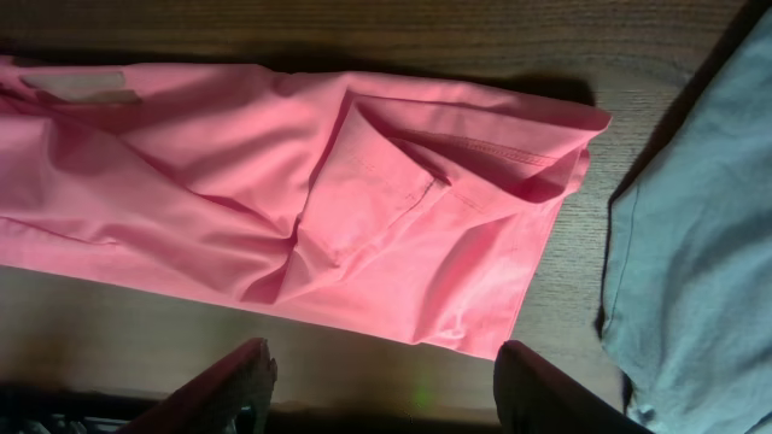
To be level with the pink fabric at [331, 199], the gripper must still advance 5 in.
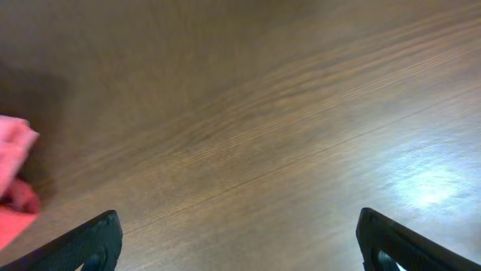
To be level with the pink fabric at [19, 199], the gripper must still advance 4 in.
